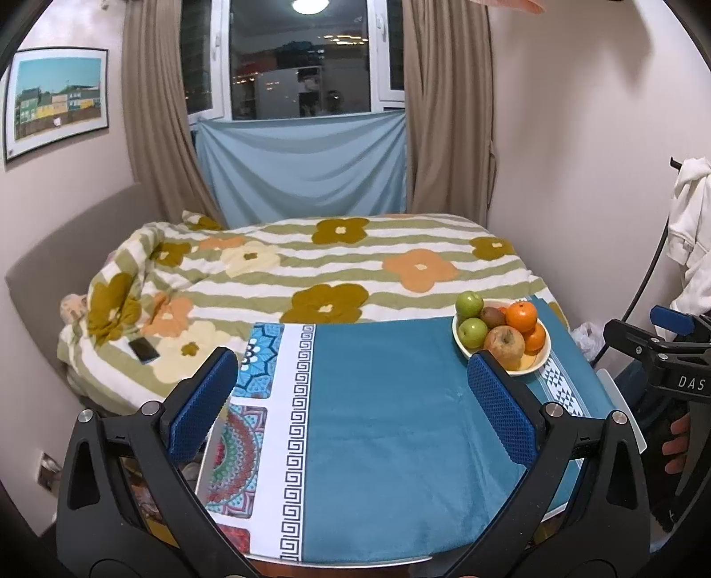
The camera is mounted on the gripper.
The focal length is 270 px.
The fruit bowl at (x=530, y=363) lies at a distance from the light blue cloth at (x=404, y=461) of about 28.3 centimeters.
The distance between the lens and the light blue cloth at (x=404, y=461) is 29.1 centimeters.
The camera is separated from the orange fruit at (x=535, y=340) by 39.9 centimeters.
